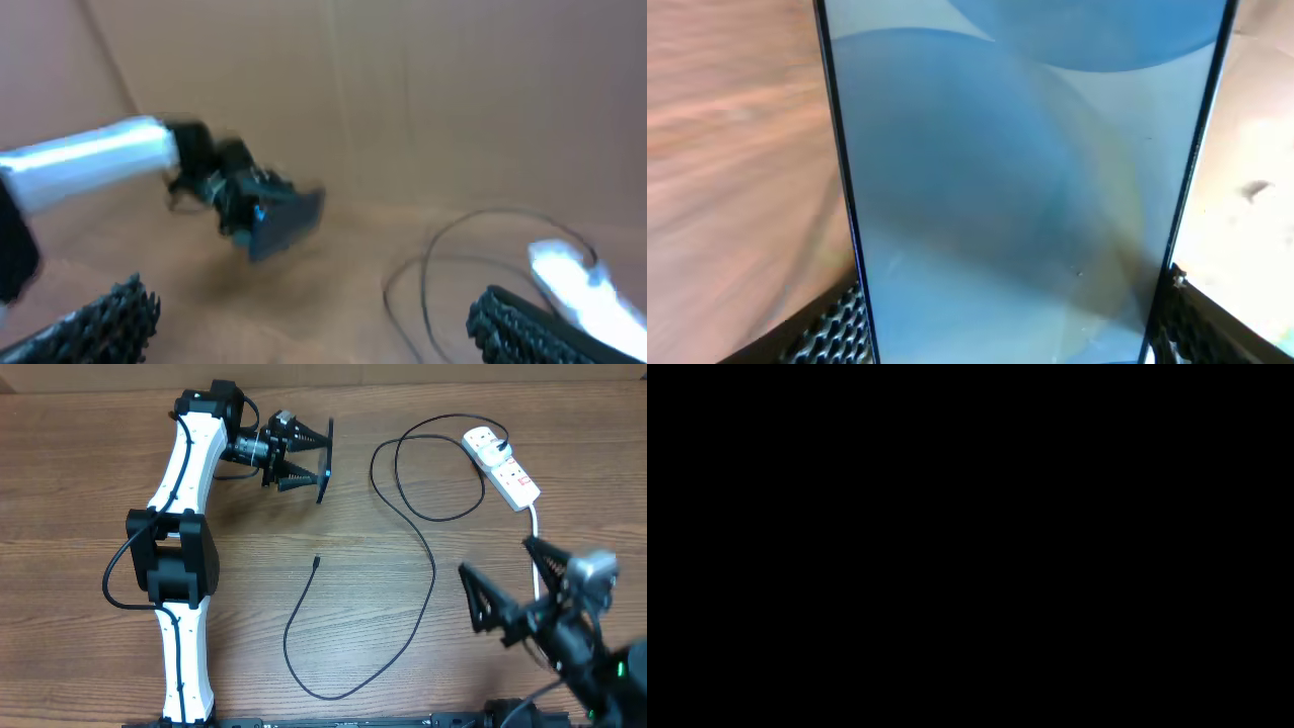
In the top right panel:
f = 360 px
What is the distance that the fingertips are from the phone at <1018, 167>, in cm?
3.9 centimetres in a straight line.
